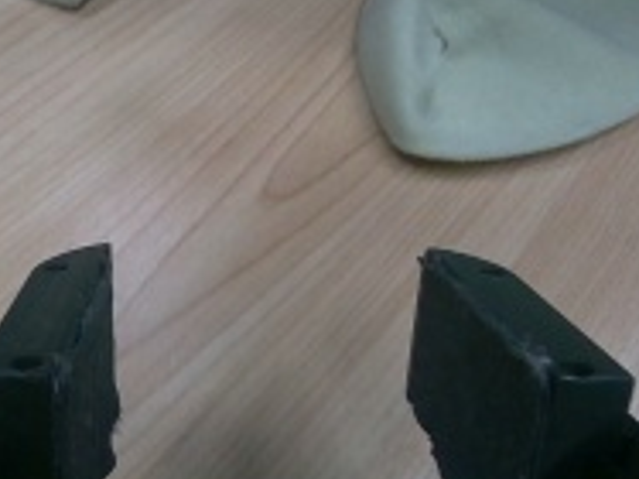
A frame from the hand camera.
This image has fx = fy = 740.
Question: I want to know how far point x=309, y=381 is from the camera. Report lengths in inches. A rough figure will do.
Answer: 5 in

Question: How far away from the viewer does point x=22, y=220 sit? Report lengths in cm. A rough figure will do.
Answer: 14 cm

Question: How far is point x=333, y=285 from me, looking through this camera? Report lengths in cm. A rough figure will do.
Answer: 15 cm

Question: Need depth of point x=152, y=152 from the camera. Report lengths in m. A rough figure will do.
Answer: 0.16 m

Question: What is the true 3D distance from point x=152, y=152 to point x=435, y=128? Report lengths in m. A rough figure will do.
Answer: 0.06 m

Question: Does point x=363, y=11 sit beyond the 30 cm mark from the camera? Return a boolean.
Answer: false

